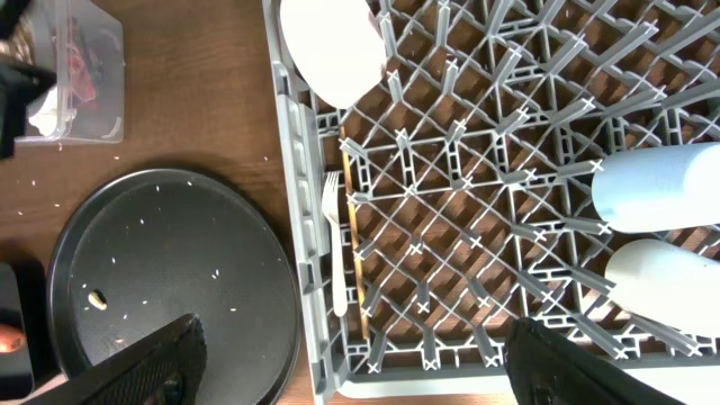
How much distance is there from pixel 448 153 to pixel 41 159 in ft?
1.839

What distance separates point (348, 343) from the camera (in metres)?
0.422

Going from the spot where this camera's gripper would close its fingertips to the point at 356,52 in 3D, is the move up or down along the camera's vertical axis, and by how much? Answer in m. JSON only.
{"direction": "up", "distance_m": 0.167}

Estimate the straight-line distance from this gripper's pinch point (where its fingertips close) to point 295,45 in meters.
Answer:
0.276

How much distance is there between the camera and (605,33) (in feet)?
1.235

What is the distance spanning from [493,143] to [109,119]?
466 millimetres

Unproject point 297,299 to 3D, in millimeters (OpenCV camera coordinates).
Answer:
(-72, 118, 440)

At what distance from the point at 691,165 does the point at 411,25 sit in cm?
28.3

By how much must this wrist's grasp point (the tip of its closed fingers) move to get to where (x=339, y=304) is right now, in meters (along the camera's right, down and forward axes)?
(-0.020, 0.079, 0.313)

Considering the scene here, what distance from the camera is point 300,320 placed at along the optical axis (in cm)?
43.7

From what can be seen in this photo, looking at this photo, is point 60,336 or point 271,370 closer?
point 271,370

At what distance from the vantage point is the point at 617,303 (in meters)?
0.356

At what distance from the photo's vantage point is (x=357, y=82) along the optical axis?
0.337m

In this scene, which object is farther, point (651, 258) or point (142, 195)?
point (142, 195)

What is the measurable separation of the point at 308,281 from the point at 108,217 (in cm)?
32.2

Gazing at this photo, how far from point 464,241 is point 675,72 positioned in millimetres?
270

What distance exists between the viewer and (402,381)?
395 millimetres

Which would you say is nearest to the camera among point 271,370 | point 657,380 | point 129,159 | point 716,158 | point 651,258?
point 716,158

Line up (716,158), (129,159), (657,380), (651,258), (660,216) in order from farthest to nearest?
1. (129,159)
2. (657,380)
3. (651,258)
4. (660,216)
5. (716,158)

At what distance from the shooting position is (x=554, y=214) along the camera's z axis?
0.384 metres

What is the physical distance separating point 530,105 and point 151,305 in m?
0.523

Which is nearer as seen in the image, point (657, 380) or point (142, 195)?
point (657, 380)

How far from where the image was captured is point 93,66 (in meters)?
0.432

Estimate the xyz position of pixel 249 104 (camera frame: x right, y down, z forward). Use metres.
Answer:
(-0.135, -0.122, 0.456)

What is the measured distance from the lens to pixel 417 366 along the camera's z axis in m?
0.414

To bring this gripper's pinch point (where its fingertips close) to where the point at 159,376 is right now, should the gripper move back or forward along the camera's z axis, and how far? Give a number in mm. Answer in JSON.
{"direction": "back", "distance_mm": 22}

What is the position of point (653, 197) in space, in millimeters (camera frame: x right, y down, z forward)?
(229, -3, 279)
